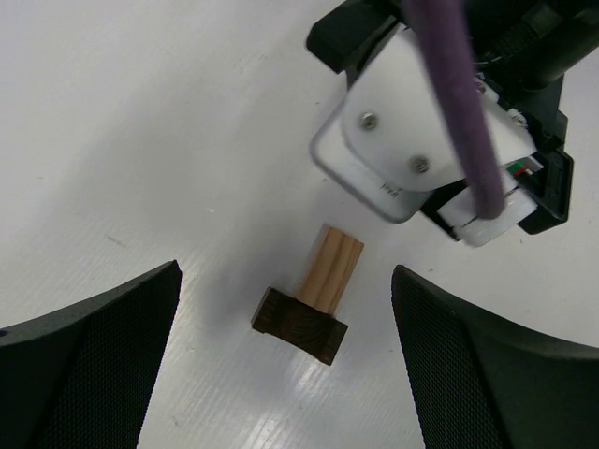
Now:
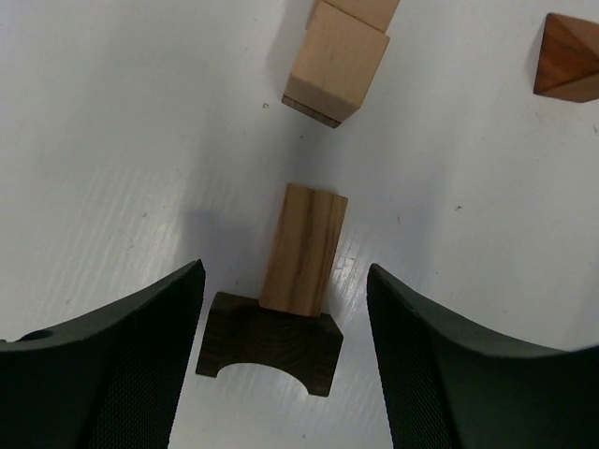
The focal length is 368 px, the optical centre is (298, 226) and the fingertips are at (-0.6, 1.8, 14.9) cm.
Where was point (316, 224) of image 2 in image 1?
[342, 256]
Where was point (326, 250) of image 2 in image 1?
[345, 273]
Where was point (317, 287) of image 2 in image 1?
[335, 296]
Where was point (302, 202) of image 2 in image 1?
[337, 239]
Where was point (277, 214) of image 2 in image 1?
[317, 246]
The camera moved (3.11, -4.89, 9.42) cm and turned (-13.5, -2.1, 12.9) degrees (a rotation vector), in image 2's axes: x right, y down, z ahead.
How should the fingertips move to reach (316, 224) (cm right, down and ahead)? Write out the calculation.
Same point in image 1: (342, 256)
Lens distortion: small
Corrected for the turn = (342, 256) rotated by (13.5, 2.1, -12.9) degrees = (352, 157)
Parallax in y = 157 - 224 = -67 px
Pixels from centre = 157 - 226 = -69 px
Depth = (focal length * move down - pixels from centre * move ahead) / parallax = (368 * (-4.89) - (-69) * 9.42) / (-67) = (-1799.52 - (-649.98)) / (-67) = -1149.54 / (-67) = 17.2 cm
Right of the camera = (x - centre x) * depth / focal length = (316 - 298) * 17.2 / 368 = 0.8 cm
Down from the camera = (y - centre y) * depth / focal length = (224 - 226) * 17.2 / 368 = -0.1 cm
Offset = (right, down, depth) - fingertips = (0.8, -0.1, 17.2) - (-0.6, 1.8, 14.9) = (1.4, -1.9, 2.3) cm
Is that point where the fingertips would close? no
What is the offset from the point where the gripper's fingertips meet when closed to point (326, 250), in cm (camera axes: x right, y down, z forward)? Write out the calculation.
Same point in image 1: (345, 273)
Lens distortion: small
Corrected for the turn = (345, 273) rotated by (13.5, 2.1, -12.9) degrees = (358, 173)
Parallax in y = 173 - 250 = -77 px
Pixels from centre = 173 - 226 = -53 px
Depth = (focal length * move down - pixels from centre * move ahead) / parallax = (368 * (-4.89) - (-53) * 9.42) / (-77) = (-1799.52 - (-499.26)) / (-77) = -1300.26 / (-77) = 16.9 cm
Right of the camera = (x - centre x) * depth / focal length = (326 - 298) * 16.9 / 368 = 1.3 cm
Down from the camera = (y - centre y) * depth / focal length = (250 - 226) * 16.9 / 368 = 1.1 cm
Offset = (right, down, depth) - fingertips = (1.3, 1.1, 16.9) - (-0.6, 1.8, 14.9) = (1.9, -0.7, 2.0) cm
Is that point where the fingertips would close? no
